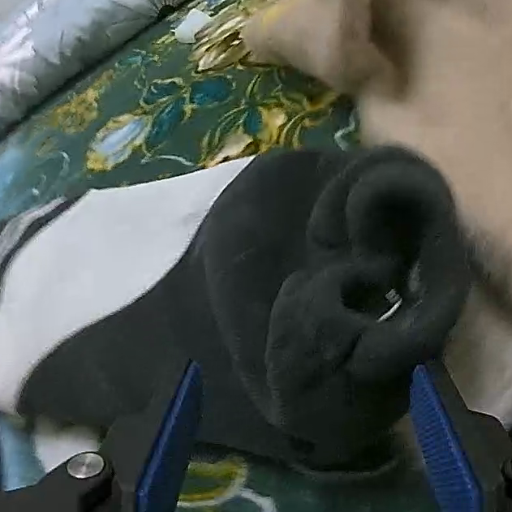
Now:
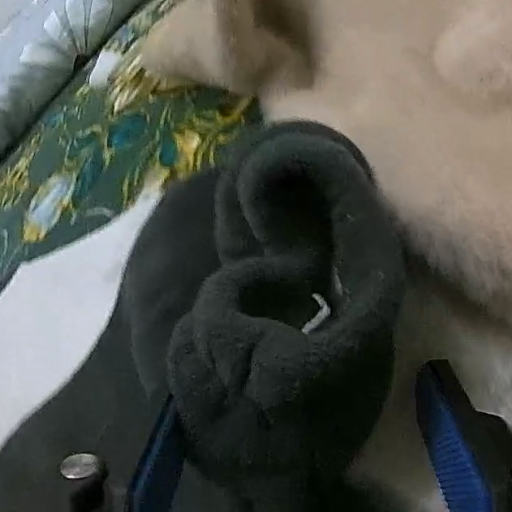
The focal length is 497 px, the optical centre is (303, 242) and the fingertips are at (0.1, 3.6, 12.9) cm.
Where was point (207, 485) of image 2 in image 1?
[264, 425]
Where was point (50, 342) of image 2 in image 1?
[115, 266]
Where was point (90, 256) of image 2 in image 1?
[165, 198]
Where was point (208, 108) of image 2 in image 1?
[296, 91]
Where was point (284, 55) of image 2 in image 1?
[382, 67]
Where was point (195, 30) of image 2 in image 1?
[309, 26]
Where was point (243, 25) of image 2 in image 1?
[358, 37]
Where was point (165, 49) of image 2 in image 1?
[273, 33]
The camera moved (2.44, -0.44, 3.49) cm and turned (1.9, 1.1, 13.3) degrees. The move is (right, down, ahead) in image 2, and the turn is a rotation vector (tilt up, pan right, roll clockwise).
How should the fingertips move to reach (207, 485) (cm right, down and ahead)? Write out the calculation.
Same point in image 1: (264, 425)
Lens distortion: too large to triangulate
Depth ≈ 14.1 cm
Right of the camera ≈ -3.0 cm
Down from the camera ≈ 7.7 cm
Offset = (right, down, depth) - fingertips = (-3.0, 7.7, 14.1) - (0.1, 3.6, 12.9) = (-3.1, 4.1, 1.2) cm
Between the fingers? no
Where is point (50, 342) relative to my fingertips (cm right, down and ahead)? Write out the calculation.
Same point in image 1: (115, 266)
Lens distortion: too large to triangulate
Depth ≈ 21.1 cm
Right of the camera ≈ -12.1 cm
Down from the camera ≈ 4.8 cm
Offset = (right, down, depth) - fingertips = (-12.1, 4.8, 21.1) - (0.1, 3.6, 12.9) = (-12.2, 1.2, 8.2) cm
Between the fingers? no
